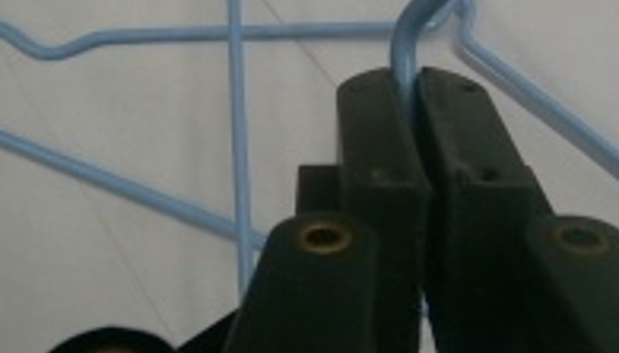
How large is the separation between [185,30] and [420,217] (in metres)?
0.19

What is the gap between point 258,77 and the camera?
0.25 metres

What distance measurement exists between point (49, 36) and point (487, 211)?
0.727ft

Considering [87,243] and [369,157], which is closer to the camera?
[369,157]

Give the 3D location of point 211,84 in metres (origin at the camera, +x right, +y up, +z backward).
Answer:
(-0.035, 0.034, -0.249)

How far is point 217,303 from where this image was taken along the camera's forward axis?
0.726 feet

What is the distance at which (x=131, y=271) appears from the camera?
22.5 cm

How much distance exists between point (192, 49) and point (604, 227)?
20.2 cm

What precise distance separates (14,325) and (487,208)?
184 mm

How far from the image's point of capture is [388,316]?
8.1cm

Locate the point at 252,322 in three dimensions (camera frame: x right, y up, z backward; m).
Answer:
(-0.005, -0.013, -0.063)

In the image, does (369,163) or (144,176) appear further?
(144,176)

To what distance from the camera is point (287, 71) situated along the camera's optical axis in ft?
0.82

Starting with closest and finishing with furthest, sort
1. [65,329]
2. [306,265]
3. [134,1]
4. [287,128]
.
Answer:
[306,265], [65,329], [287,128], [134,1]

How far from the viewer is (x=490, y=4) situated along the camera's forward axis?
0.851ft

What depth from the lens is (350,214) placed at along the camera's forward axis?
3.16 inches

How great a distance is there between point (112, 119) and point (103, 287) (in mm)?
59

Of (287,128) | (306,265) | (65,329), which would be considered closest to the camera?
(306,265)

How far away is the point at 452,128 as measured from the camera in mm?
91

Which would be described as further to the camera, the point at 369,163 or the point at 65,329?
the point at 65,329

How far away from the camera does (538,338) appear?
0.236 ft

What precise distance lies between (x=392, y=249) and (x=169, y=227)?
0.524 feet

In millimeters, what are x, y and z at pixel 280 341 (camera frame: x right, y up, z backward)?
(-2, -14, -60)
